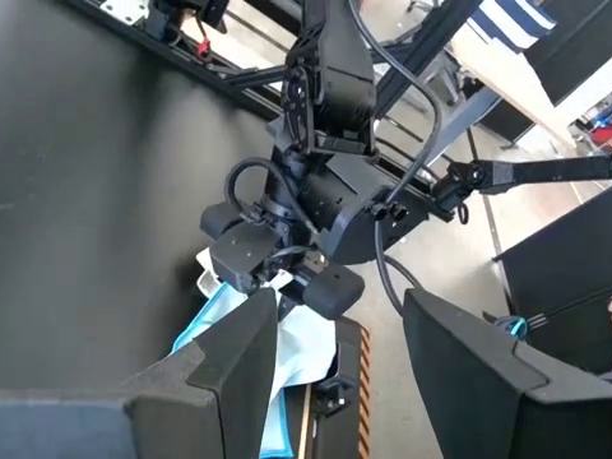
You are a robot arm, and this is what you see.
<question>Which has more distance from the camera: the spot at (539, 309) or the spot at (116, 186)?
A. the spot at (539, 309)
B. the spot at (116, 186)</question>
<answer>A</answer>
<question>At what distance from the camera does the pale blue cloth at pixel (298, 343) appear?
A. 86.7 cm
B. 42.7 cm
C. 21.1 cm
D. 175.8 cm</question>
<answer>B</answer>
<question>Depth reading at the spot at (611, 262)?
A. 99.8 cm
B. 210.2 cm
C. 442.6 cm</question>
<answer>B</answer>
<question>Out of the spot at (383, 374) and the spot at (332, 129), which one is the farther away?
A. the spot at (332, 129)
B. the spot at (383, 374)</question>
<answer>B</answer>
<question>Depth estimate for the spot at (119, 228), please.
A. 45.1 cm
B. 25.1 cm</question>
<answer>A</answer>
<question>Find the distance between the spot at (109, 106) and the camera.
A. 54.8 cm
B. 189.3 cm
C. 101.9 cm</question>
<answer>A</answer>
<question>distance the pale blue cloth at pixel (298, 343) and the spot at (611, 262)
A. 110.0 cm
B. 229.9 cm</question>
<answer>B</answer>
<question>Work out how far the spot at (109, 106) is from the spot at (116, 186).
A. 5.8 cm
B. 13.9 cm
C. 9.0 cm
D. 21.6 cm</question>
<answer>B</answer>
